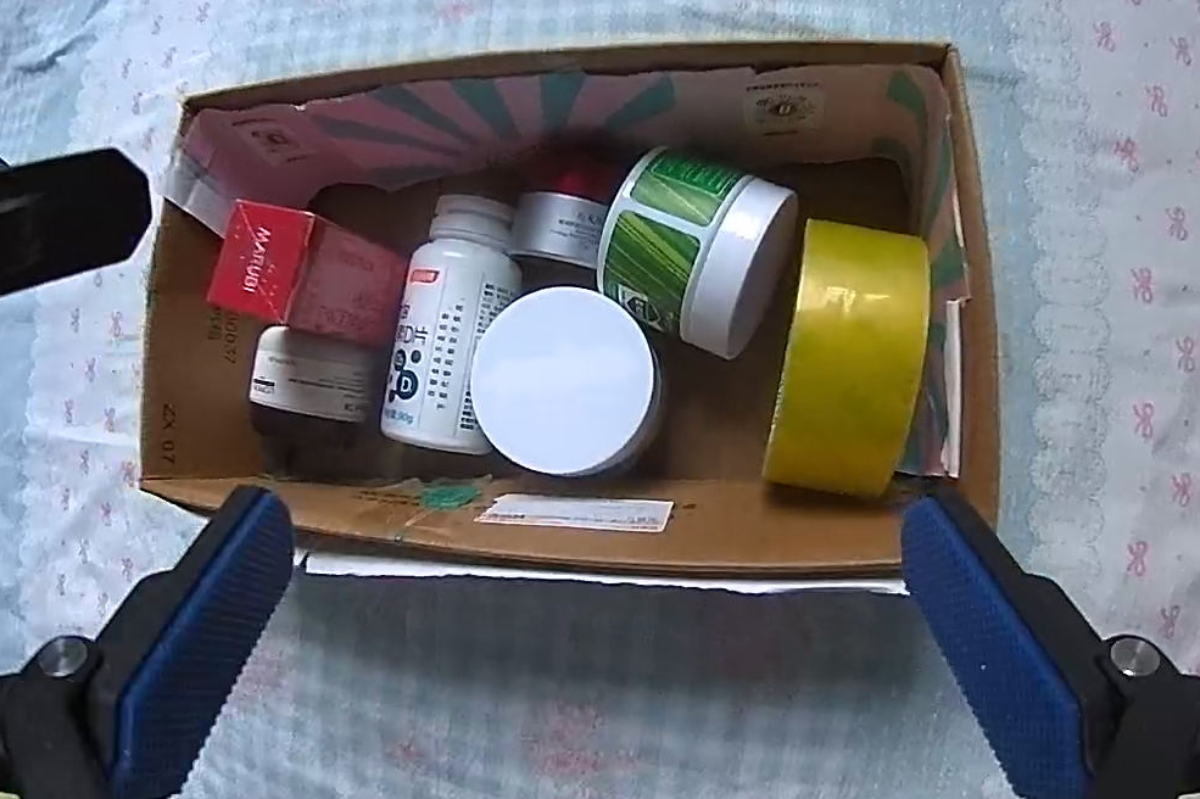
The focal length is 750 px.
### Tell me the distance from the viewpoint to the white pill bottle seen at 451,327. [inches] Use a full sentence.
From the lens, the white pill bottle seen at 451,327 is about 11.6 in away.

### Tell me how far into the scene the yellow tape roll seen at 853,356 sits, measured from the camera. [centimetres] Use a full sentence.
Along the camera's viewing axis, the yellow tape roll seen at 853,356 is 21.3 cm out.

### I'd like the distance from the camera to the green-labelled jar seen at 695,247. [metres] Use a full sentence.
The green-labelled jar seen at 695,247 lies at roughly 0.256 m from the camera.

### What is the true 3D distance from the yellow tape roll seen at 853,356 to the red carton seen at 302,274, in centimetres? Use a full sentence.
The actual distance between the yellow tape roll seen at 853,356 and the red carton seen at 302,274 is close to 18.7 cm.

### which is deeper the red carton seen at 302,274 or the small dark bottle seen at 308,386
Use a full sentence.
Given the red carton seen at 302,274 and the small dark bottle seen at 308,386, the farther one from the lens is the small dark bottle.

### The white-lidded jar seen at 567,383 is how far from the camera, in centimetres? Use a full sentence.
The white-lidded jar seen at 567,383 is at a depth of 26.7 cm.

